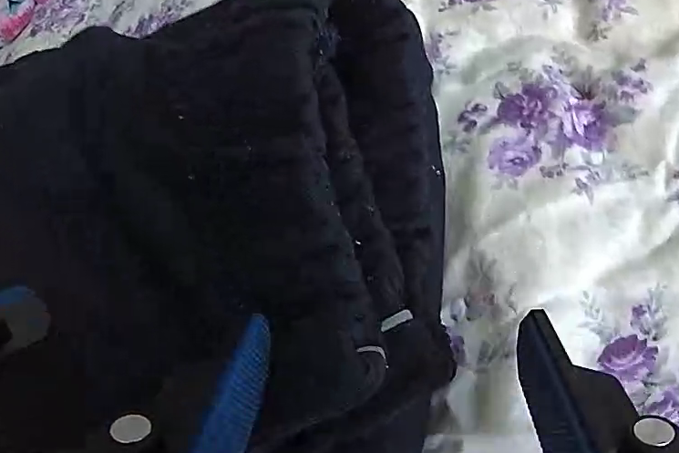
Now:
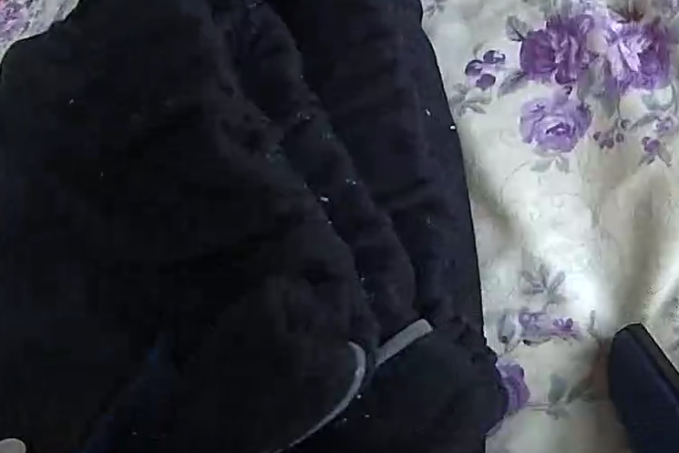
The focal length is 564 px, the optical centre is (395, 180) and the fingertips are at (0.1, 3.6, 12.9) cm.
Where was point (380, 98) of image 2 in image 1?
[400, 151]
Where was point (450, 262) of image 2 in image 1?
[428, 270]
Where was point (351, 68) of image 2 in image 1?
[384, 125]
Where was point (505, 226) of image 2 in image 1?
[463, 229]
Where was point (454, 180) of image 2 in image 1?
[438, 211]
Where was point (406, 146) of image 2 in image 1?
[412, 188]
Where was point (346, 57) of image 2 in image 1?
[382, 116]
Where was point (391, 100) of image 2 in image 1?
[408, 155]
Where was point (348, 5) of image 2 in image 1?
[390, 78]
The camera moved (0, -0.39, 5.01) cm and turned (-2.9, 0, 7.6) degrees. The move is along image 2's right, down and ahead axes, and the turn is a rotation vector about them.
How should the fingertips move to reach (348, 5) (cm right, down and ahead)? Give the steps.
Same point in image 1: (390, 78)
Lens distortion: too large to triangulate
Depth by eye: about 12.9 cm
Right of the camera = (x - centre x) * depth / focal length = (348 - 395) * 12.9 / 564 = -1.1 cm
Down from the camera = (y - centre y) * depth / focal length = (5 - 180) * 12.9 / 564 = -4.0 cm
Offset = (right, down, depth) - fingertips = (-1.1, -4.0, 12.9) - (0.1, 3.6, 12.9) = (-1.2, -7.6, 0.0) cm
Between the fingers? no
